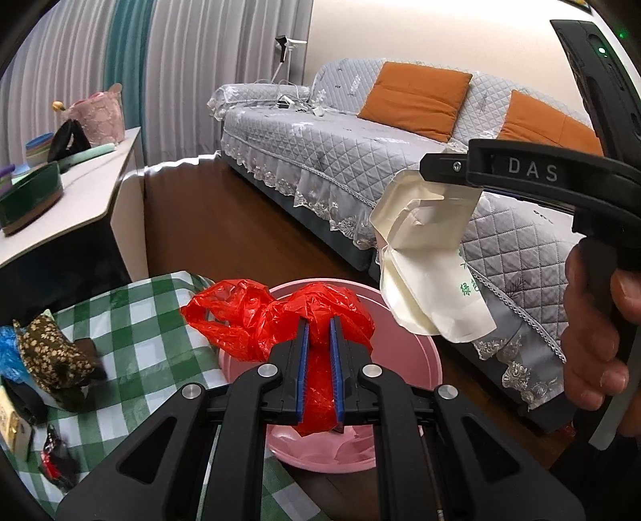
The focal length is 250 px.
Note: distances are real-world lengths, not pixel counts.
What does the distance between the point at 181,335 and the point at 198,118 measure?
1.964 m

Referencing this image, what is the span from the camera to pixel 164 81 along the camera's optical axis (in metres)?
1.171

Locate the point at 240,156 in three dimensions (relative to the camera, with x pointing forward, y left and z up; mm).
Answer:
(1162, 417, 546)

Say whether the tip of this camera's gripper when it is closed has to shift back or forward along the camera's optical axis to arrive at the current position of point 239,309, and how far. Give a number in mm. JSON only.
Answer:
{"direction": "forward", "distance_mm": 22}

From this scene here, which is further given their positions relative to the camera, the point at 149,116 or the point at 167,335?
the point at 149,116

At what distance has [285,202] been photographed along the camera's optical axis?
3.081 ft

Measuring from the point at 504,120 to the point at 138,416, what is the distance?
1286 mm

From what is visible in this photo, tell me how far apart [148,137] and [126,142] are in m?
1.243

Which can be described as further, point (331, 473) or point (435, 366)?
point (435, 366)

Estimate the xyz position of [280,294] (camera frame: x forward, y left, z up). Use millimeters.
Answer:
(320, 53, -44)

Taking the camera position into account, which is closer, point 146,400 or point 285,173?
point 146,400

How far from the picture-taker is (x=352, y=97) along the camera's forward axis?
1268 mm

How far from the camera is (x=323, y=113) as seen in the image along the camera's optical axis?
3.429ft

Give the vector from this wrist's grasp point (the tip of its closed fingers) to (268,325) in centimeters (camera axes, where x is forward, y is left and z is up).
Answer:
(0.3, 2.9, -0.1)

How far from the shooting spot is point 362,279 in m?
0.759

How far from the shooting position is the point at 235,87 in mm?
1209

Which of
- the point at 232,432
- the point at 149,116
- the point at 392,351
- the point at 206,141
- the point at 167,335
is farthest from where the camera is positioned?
the point at 206,141

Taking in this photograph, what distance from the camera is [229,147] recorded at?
1.259m

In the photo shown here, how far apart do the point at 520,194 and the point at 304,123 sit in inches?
32.31

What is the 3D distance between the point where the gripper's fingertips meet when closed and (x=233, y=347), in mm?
61

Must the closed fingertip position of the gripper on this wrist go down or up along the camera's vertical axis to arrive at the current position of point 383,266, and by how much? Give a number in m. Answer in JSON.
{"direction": "up", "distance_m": 0.031}

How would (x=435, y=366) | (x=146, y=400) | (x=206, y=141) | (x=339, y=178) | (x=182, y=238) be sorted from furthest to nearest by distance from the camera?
(x=206, y=141) → (x=182, y=238) → (x=339, y=178) → (x=435, y=366) → (x=146, y=400)

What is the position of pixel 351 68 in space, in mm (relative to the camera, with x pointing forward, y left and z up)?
(1223, -197, 1239)

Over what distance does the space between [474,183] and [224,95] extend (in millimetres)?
1630

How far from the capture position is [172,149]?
1540 millimetres

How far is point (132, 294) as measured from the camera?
225 mm

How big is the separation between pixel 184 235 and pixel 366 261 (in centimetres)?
69.7
